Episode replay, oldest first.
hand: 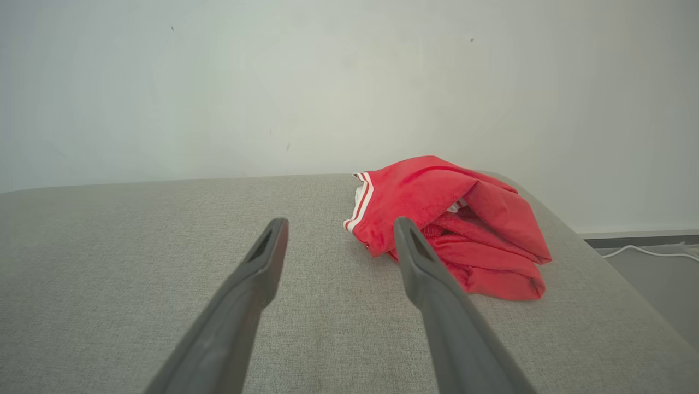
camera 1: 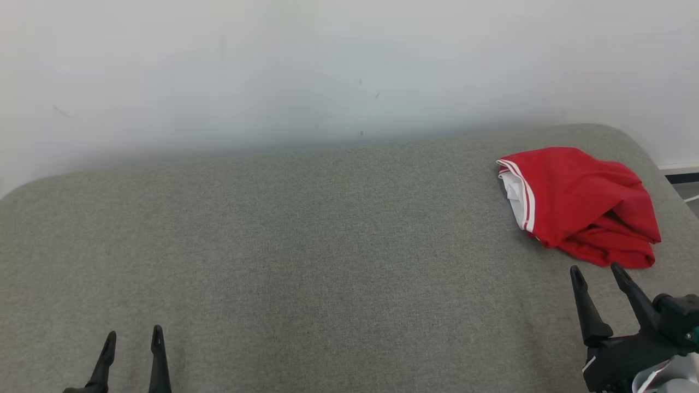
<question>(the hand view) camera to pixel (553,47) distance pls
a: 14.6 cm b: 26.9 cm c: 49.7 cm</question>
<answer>c</answer>
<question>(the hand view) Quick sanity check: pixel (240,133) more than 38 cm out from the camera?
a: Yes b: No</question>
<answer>a</answer>
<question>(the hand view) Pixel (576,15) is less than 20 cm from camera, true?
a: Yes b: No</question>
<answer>b</answer>
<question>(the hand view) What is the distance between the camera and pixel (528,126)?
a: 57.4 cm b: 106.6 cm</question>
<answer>a</answer>
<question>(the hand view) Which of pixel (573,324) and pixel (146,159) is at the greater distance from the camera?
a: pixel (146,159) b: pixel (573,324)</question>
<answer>a</answer>
